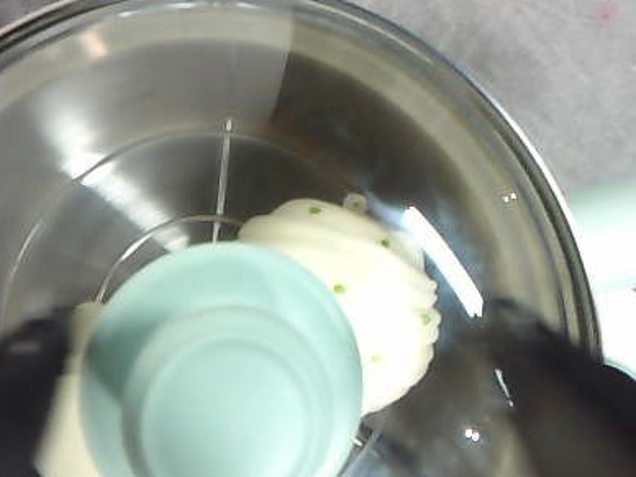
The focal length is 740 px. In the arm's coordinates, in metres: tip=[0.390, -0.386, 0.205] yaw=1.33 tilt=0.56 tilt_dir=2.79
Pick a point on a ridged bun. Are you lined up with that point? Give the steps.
Ridged bun: pixel (376, 284)
Spot straight below the gripper: (287, 325)
Gap right in the picture ≈ 0.023 m
Gap up in the picture ≈ 0.007 m
Picture right, in the arm's axes = (cos(yaw), sin(yaw)) = (cos(1.33), sin(1.33)) = (0.238, 0.971)
Picture up, in the arm's axes = (-sin(yaw), cos(yaw)) = (-0.971, 0.238)
Move = gap right × picture right + gap up × picture up = 0.023 × (0.238, 0.971) + 0.007 × (-0.971, 0.238) = (-0.001, 0.024) m
Target = tip + move = (0.390, -0.386) + (-0.001, 0.024) = (0.389, -0.362) m
Distance to move = √((-0.001)² + 0.024²) = 0.024 m
Lined up (within 0.02 m)? 0.024 ≥ 0.02, so no
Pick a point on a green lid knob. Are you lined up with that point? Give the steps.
Green lid knob: pixel (222, 382)
Spot straight below the gripper: (287, 325)
Gap right in the picture ≈ -0.011 m
Gap up in the picture ≈ -0.007 m
Picture right, in the arm's axes = (cos(yaw), sin(yaw)) = (cos(1.33), sin(1.33)) = (0.238, 0.971)
Picture up, in the arm's axes = (-sin(yaw), cos(yaw)) = (-0.971, 0.238)
Move = gap right × picture right + gap up × picture up = -0.011 × (0.238, 0.971) + (-0.007) × (-0.971, 0.238) = (0.004, -0.012) m
Target = tip + move = (0.390, -0.386) + (0.004, -0.012) = (0.394, -0.398) m
Distance to move = √(0.004² + (-0.012)²) = 0.013 m
Lined up (within 0.02 m)? 0.013 < 0.02, so yes
